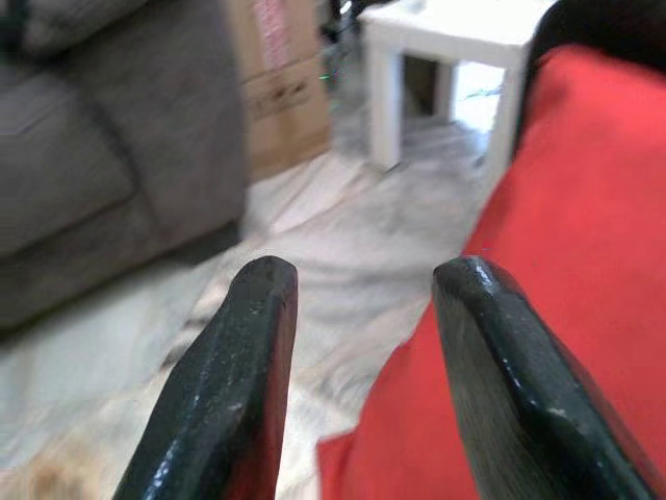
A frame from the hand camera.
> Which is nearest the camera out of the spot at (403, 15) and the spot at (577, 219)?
Of the spot at (577, 219) and the spot at (403, 15), the one nearer the lens is the spot at (577, 219).
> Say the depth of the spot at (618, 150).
From where the picture was taken, the spot at (618, 150) is about 26.9 cm away.
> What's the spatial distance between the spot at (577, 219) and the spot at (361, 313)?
The estimated distance from the spot at (361, 313) to the spot at (577, 219) is 48.1 cm.
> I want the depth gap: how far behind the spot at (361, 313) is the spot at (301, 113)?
The range offset of the spot at (301, 113) beyond the spot at (361, 313) is 23.1 cm.
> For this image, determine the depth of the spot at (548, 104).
The distance from the camera to the spot at (548, 104) is 32.4 cm.
